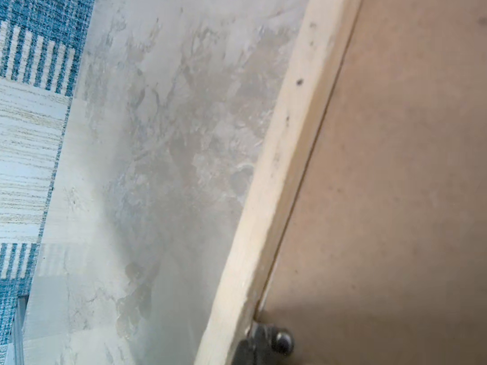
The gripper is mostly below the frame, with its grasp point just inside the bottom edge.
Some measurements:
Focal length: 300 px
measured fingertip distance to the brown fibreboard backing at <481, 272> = 3 in.
